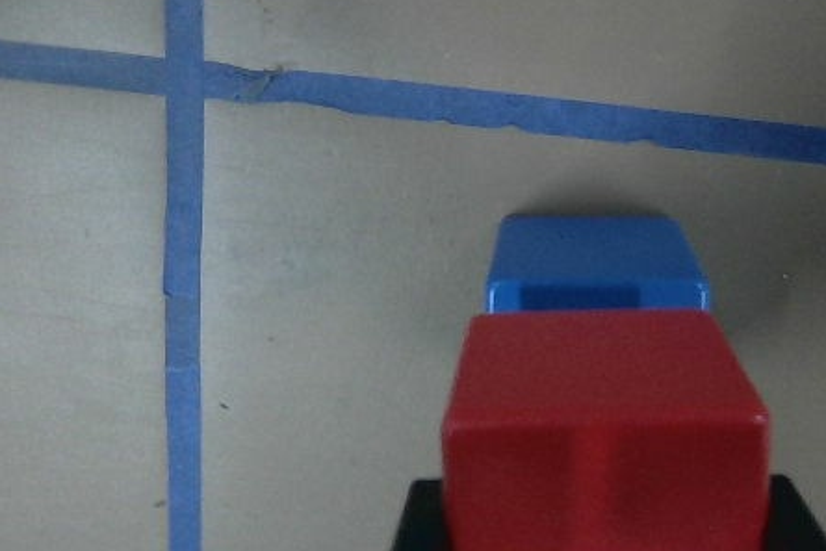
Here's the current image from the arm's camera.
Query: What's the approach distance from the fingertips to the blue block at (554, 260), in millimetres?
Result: Approx. 43 millimetres.
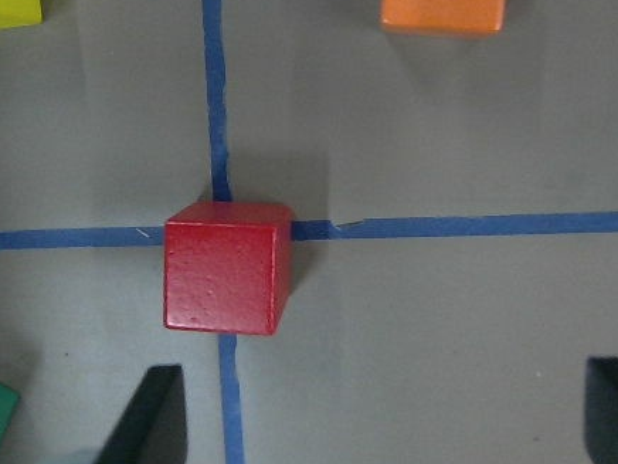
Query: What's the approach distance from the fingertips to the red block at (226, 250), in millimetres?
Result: Approx. 118 millimetres.
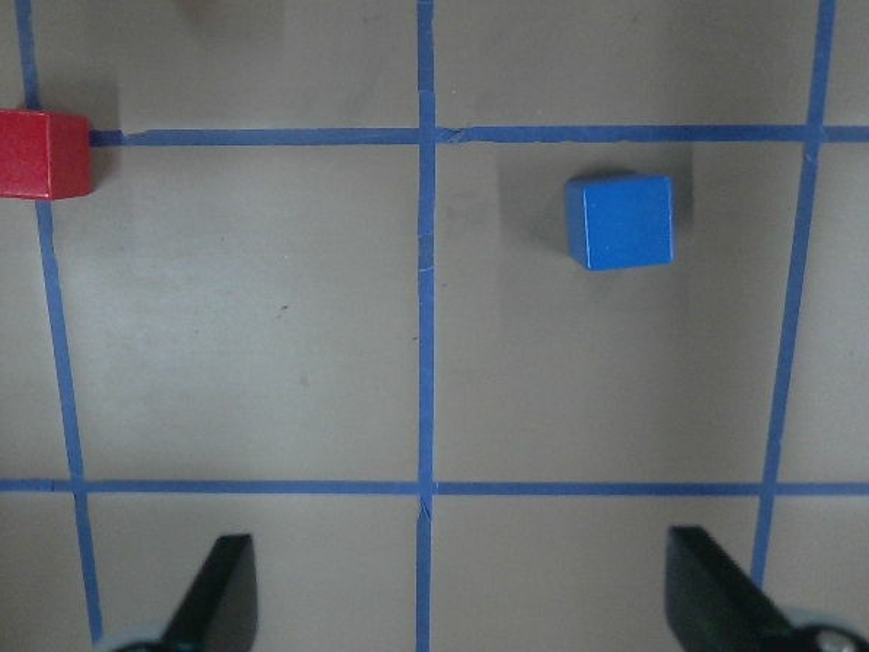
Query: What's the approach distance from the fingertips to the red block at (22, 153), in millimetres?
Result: Approx. 225 millimetres.
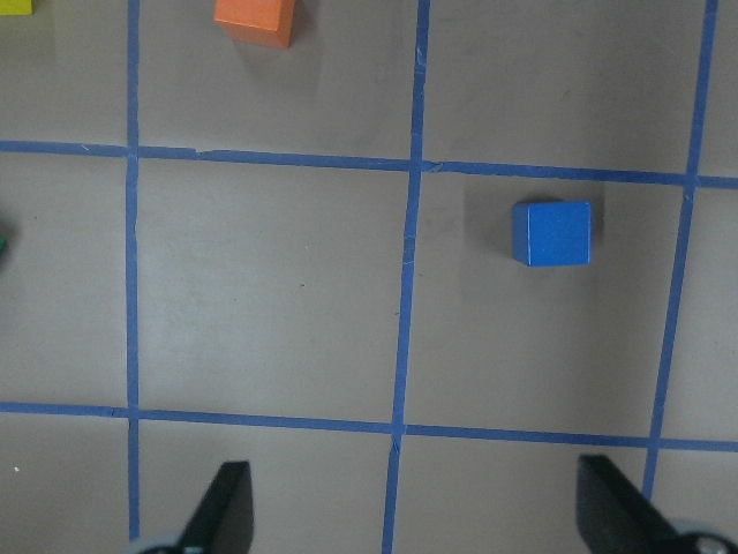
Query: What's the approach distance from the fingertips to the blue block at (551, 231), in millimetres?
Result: Approx. 264 millimetres.
